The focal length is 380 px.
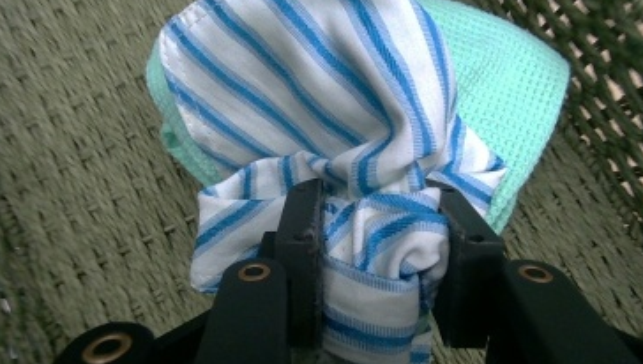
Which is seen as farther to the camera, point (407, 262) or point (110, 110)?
point (110, 110)

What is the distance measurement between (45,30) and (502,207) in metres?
0.227

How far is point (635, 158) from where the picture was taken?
0.497ft

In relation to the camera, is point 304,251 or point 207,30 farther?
point 207,30

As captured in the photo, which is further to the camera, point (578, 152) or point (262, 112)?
point (578, 152)

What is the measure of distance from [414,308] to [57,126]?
0.623 feet

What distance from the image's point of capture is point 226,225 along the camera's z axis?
4.20 inches

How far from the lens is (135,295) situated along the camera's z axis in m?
0.171

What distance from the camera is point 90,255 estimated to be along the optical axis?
174mm

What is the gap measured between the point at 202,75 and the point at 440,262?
0.081 metres

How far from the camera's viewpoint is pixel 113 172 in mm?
182

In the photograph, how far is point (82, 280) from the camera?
17.3 cm

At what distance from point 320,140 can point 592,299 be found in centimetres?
15.3

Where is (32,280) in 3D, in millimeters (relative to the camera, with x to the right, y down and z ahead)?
(-126, 43, 171)

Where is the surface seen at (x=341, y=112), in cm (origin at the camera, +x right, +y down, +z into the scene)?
(0.5, -1.8, 9.7)

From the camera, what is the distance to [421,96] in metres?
0.089

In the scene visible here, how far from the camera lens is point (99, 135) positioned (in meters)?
0.186

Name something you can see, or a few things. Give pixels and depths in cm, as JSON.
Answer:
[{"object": "bunched striped cloth", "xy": [317, 91], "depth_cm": 9.7}, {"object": "basket floor", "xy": [59, 152], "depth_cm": 18.5}]
